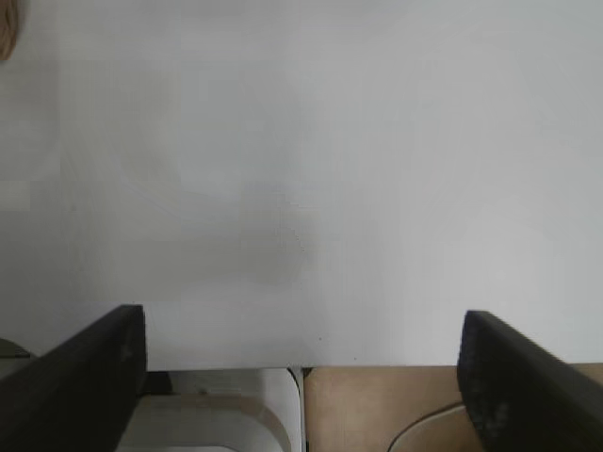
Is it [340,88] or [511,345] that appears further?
[340,88]

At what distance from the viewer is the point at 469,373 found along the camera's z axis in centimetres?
11.6

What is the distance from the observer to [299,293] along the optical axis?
0.270 metres

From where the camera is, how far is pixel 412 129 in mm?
271

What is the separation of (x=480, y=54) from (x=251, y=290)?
18.4cm

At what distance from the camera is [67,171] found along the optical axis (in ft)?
0.913

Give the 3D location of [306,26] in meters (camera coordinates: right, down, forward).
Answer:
(0.001, -0.107, 0.276)

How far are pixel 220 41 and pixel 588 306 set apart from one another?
25.1cm

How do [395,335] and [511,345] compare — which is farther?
[395,335]

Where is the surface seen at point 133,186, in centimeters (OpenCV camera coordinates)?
(-9.8, -1.6, 27.6)

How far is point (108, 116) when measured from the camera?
27.9 cm

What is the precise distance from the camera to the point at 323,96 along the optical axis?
0.274 m

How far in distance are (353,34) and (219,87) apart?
8.2 centimetres

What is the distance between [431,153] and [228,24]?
13.6cm

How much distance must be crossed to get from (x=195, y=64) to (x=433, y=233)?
0.543ft

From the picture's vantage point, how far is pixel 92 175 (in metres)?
0.277

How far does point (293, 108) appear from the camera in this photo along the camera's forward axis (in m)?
0.274

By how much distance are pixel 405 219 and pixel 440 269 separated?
0.033 m

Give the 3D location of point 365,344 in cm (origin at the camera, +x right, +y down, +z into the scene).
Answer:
(3.3, 7.1, 26.8)

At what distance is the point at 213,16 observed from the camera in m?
0.278

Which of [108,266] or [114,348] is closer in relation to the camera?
[114,348]
